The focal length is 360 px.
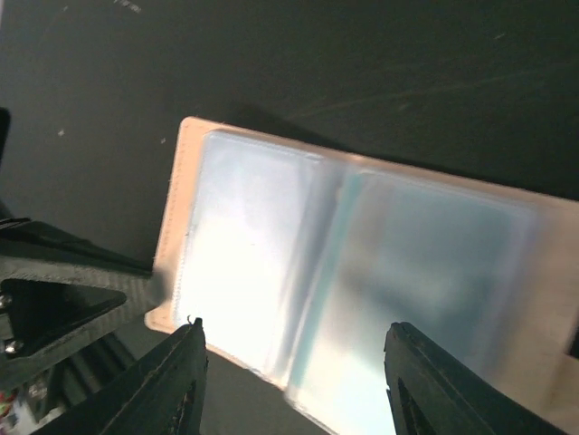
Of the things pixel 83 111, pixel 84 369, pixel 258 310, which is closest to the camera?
pixel 258 310

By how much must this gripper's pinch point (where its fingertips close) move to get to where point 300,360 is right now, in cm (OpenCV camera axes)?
(0.3, 2.4, 4.7)

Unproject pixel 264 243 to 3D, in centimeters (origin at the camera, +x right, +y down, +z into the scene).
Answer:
(-0.9, 1.0, 14.4)

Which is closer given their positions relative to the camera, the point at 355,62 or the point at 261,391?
the point at 355,62

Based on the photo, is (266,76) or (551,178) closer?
(551,178)

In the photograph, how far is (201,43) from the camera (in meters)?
0.198

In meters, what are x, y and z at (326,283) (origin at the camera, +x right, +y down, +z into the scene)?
(0.015, 0.024, 0.133)

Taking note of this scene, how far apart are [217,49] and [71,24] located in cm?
20.5

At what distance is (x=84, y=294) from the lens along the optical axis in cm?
18.1

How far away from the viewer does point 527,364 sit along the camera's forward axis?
10.2 centimetres

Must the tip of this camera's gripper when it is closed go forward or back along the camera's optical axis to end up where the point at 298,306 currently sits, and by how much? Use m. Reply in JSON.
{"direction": "forward", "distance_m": 0.045}

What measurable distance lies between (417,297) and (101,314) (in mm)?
136

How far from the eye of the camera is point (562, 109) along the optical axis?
0.100 metres

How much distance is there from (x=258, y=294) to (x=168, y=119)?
5.03 inches

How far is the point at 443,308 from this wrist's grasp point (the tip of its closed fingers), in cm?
4.7

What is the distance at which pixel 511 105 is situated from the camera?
10.7 centimetres

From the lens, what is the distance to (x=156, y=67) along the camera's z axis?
0.732ft

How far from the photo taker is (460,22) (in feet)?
0.384

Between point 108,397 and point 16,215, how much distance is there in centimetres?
41.2

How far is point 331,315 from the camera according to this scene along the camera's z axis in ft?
0.427

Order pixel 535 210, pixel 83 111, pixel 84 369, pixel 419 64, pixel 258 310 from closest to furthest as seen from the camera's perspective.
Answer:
1. pixel 535 210
2. pixel 419 64
3. pixel 258 310
4. pixel 84 369
5. pixel 83 111

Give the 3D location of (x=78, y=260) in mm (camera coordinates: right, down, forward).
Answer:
(-92, 18, 155)

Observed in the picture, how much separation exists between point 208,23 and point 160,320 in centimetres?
16.0

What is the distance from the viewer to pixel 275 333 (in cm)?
14.8

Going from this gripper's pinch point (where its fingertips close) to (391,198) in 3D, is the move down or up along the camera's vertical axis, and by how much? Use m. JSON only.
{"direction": "up", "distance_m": 0.040}

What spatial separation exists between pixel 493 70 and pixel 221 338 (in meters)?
0.145

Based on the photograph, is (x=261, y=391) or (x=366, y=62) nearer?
(x=366, y=62)
